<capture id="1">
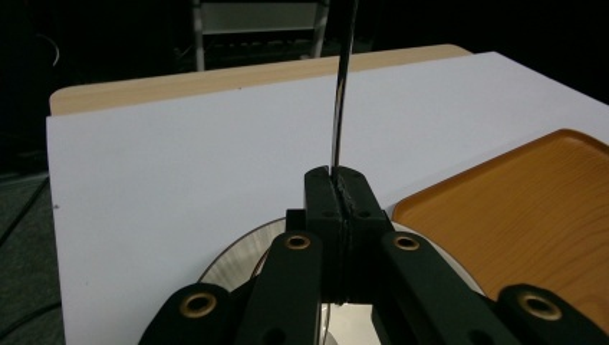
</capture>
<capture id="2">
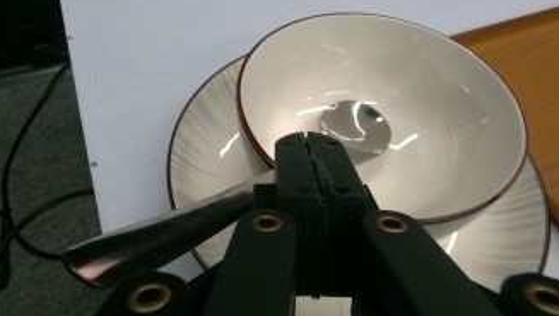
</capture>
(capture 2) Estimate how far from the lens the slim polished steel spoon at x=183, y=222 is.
8.9 centimeters

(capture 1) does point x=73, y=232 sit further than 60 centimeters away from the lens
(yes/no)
No

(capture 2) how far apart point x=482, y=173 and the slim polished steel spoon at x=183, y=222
11.9 centimeters

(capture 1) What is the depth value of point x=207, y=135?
32.8 centimeters

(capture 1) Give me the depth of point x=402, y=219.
27.7 centimeters

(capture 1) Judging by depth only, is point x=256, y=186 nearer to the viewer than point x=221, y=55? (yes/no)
Yes

